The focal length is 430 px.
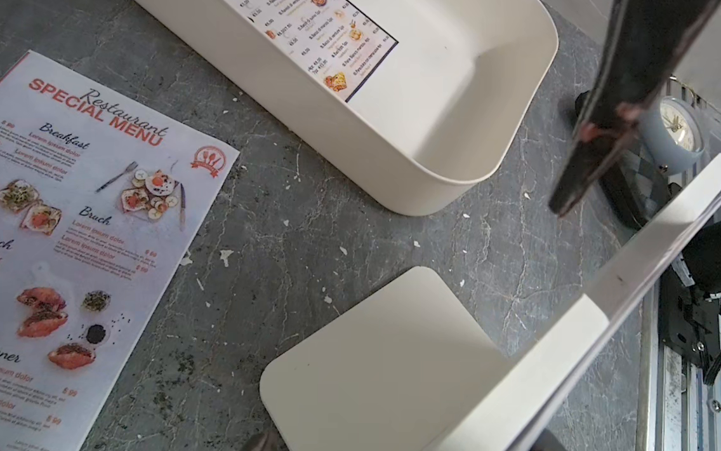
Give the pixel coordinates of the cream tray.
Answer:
(457, 164)

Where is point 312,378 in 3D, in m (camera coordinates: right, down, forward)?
(-0.028, 0.089, 0.272)

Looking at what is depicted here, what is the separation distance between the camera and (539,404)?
71 millimetres

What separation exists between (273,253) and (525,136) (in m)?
0.29

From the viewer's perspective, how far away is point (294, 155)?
1.090ft

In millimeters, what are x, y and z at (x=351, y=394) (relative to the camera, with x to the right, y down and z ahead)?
(-4, 100, 275)

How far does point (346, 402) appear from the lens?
27.3cm

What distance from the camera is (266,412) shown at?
0.26 m

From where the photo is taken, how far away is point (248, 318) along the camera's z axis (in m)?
0.28

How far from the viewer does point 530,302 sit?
358 millimetres

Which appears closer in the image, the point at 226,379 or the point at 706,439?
the point at 226,379

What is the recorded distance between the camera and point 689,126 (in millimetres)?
461

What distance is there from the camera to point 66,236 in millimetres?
262

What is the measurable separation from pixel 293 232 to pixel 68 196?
13.3cm

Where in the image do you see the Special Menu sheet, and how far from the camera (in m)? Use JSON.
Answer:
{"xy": [8, 262], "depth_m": 0.249}

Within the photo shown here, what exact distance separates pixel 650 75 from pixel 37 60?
0.35 m

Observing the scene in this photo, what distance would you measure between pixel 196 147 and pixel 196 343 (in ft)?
0.41

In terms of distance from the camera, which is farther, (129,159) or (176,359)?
(129,159)

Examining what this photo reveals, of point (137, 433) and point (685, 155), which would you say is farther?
point (685, 155)
